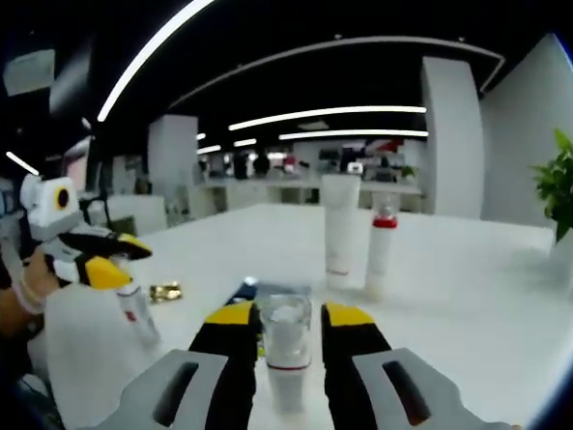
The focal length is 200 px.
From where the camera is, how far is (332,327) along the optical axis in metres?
0.09

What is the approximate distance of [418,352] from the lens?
17.3 centimetres

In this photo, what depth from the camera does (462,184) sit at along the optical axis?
1880 millimetres

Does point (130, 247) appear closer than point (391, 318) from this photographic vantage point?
Yes

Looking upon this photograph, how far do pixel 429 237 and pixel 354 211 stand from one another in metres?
0.49

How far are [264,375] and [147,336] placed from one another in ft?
0.52

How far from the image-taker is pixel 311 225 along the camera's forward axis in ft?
2.62

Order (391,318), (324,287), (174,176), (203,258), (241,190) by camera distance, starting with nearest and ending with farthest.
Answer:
(391,318) < (324,287) < (203,258) < (241,190) < (174,176)

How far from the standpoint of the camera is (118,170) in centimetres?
379.7

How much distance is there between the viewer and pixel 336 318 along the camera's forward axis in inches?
3.63

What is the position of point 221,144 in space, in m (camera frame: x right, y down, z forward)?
(-1.651, -1.791, 4.828)

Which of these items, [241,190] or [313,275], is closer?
[313,275]

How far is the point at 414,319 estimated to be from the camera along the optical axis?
0.24m

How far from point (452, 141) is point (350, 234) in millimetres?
2672

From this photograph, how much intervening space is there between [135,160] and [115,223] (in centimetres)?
371.8

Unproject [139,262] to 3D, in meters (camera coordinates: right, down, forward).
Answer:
(-0.387, 0.124, 0.429)

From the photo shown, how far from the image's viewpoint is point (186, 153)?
4.10 metres

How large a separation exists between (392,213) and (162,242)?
0.66 meters

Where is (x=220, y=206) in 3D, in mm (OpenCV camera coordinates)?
(-1231, -163, 3713)

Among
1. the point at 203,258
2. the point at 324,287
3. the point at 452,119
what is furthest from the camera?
the point at 452,119

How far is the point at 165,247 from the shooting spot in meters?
0.54

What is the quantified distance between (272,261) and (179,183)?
14.041 ft

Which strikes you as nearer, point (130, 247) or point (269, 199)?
point (130, 247)
